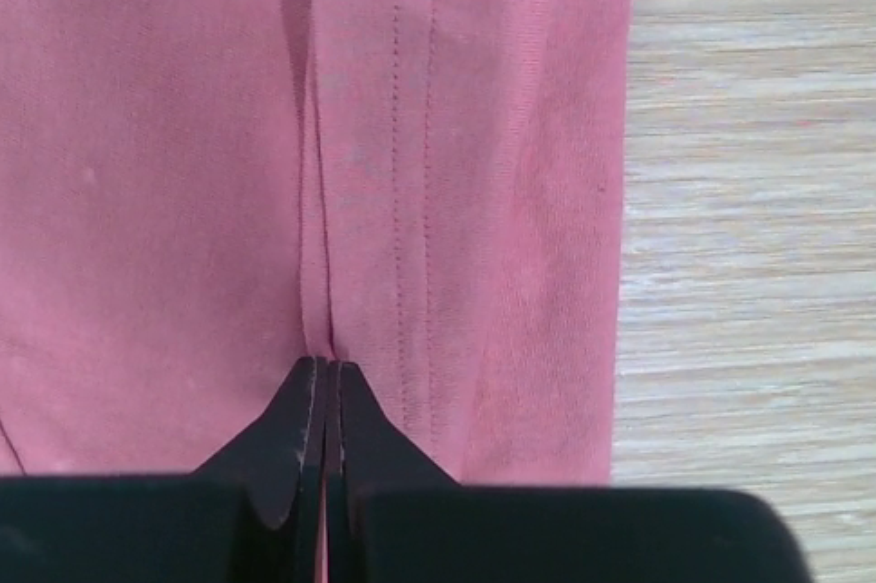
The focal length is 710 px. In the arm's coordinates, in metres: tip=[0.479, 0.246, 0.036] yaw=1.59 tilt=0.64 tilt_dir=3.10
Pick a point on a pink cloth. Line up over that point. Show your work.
Pink cloth: pixel (129, 133)
Where the gripper would land: (324, 350)
Gap right in the image: about -0.041 m
Gap up in the image: about 0.050 m
Image right, in the arm's axes = (cos(yaw), sin(yaw)) = (cos(1.59), sin(1.59)) = (-0.019, 1.000)
Image up, in the arm's axes = (-sin(yaw), cos(yaw)) = (-1.000, -0.019)
Move = gap right * image right + gap up * image up = -0.041 * (-0.019, 1.000) + 0.050 * (-1.000, -0.019) = (-0.049, -0.042) m
Goal = tip + move = (0.479, 0.246) + (-0.049, -0.042) = (0.430, 0.204) m
Distance to move = sqrt((-0.049)^2 + (-0.042)^2) = 0.065 m
Lined up before moving (within 0.02 m)? 0.065 >= 0.02, so no
